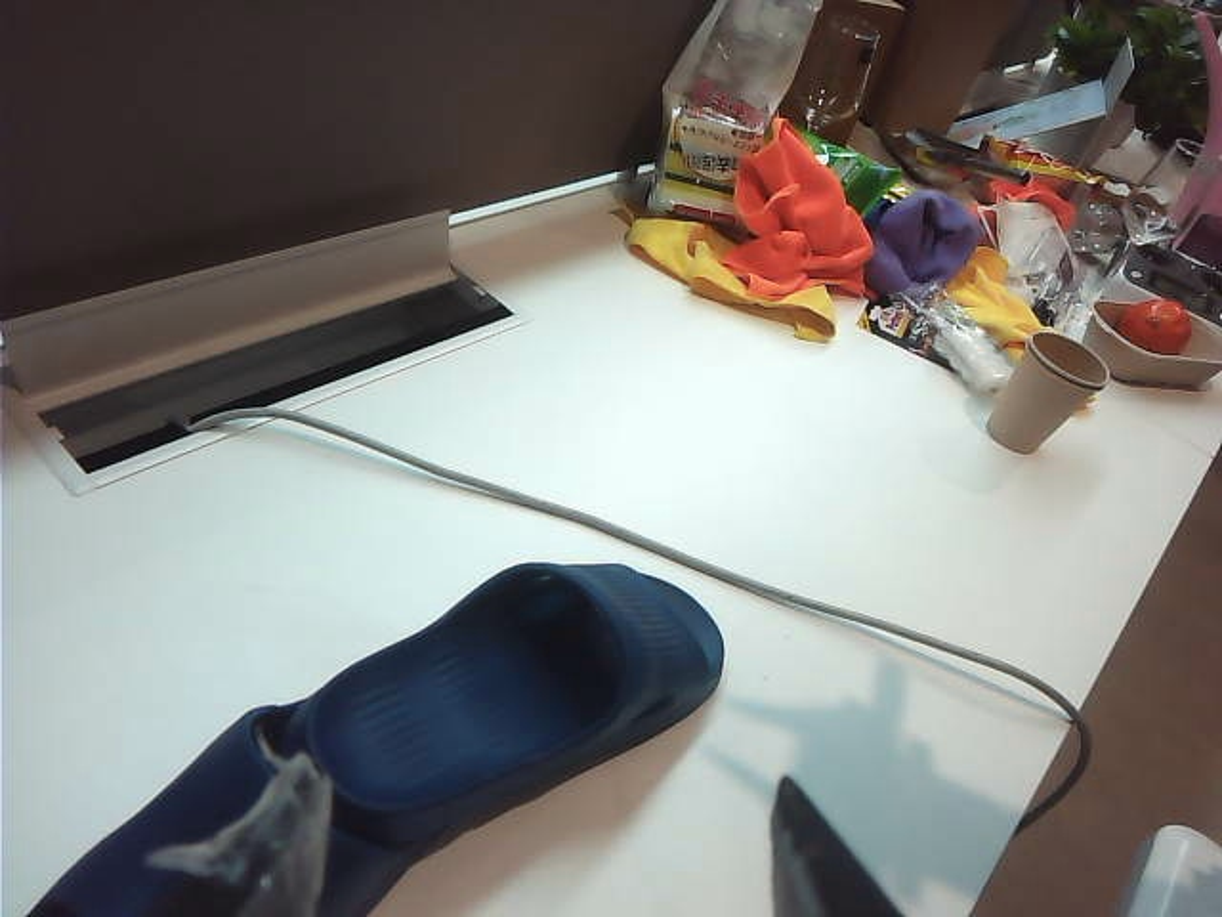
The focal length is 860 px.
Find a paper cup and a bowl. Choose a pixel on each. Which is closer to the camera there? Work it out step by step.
Paper cup: pixel (1041, 392), depth: about 79.8 cm
Bowl: pixel (1161, 367), depth: about 98.1 cm
Depths: 79.8 < 98.1
Closer: paper cup
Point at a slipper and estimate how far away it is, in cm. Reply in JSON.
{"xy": [497, 688], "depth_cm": 46.8}
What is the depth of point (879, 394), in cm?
85.6
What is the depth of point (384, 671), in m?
0.440
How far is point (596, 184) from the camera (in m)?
1.002
